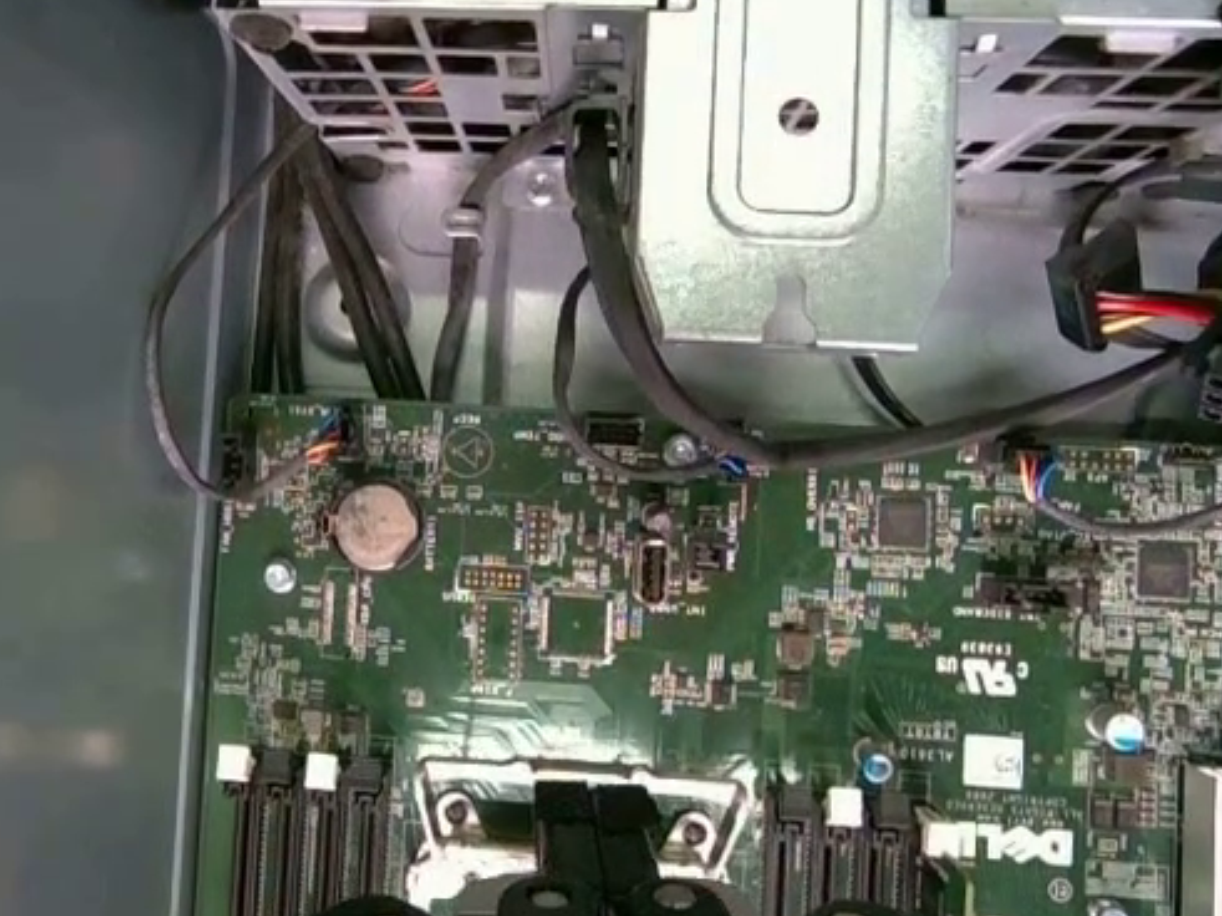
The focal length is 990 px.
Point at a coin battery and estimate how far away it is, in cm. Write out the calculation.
Position in the image: (372, 521)
Edge pixels: (340, 490), (409, 559)
Apparent size = √((409 - 340)² + (559 - 490)²) = 98 px
True size ≈ 2.3 cm
Depth = focal length · true size / apparent size = 990 · 2.3 / 98 = 23.2 cm
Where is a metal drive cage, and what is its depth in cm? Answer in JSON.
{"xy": [797, 108], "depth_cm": 15.4}
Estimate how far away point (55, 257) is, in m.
0.167
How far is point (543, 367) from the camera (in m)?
0.251
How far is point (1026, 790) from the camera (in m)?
0.222
